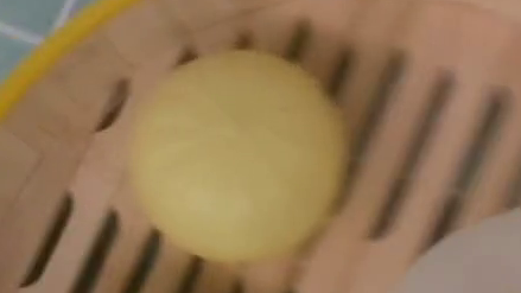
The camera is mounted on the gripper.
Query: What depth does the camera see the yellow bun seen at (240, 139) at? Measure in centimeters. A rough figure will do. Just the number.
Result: 27
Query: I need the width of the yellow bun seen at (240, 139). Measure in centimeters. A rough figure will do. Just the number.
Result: 5
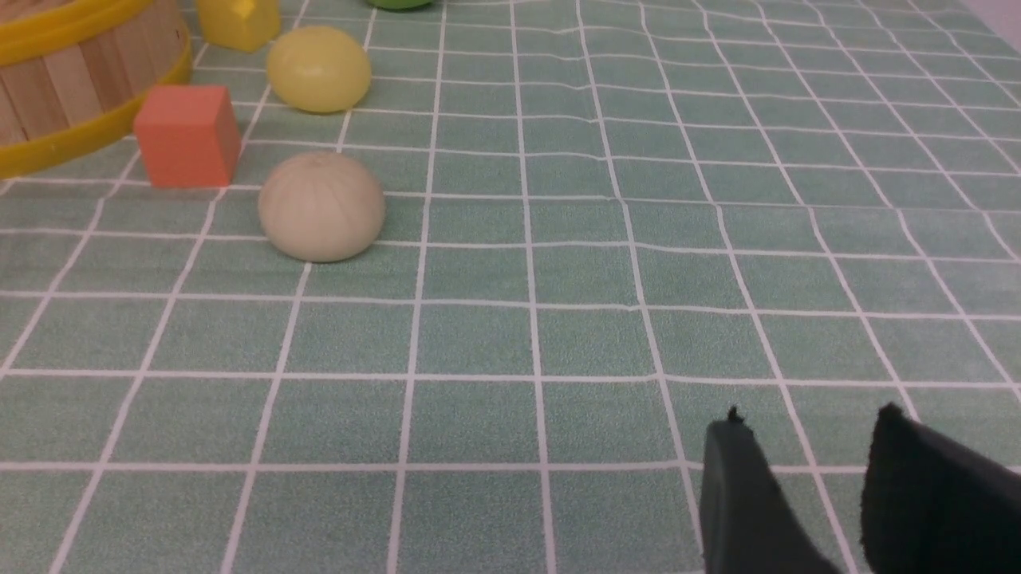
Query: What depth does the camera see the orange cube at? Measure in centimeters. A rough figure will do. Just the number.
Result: 33
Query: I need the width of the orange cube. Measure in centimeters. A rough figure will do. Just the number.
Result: 5
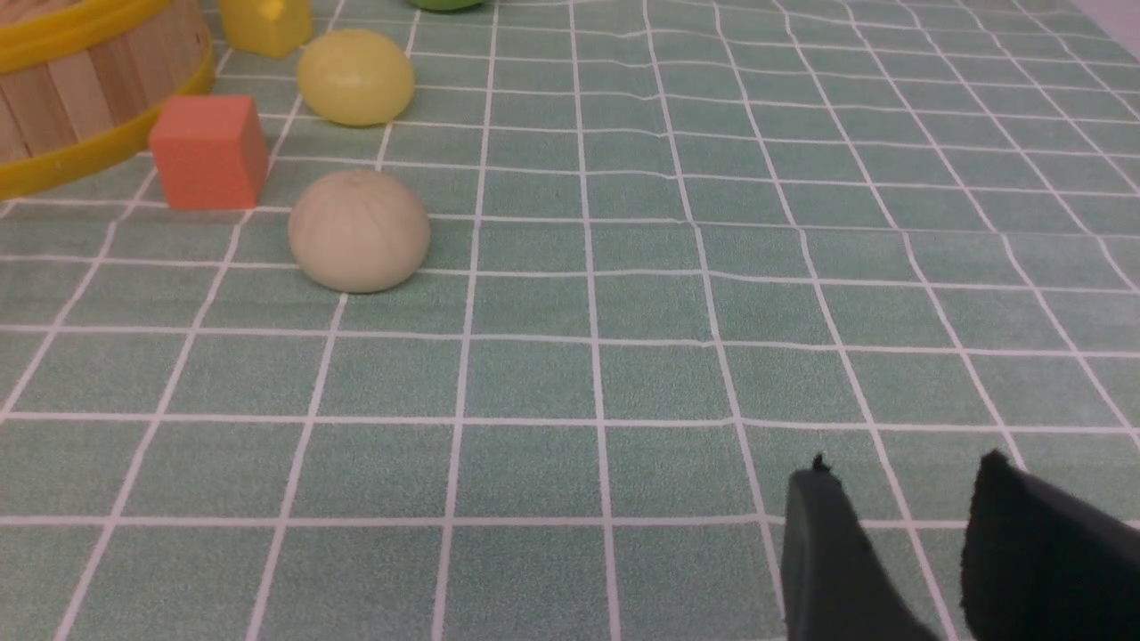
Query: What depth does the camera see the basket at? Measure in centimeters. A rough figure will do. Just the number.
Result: 34
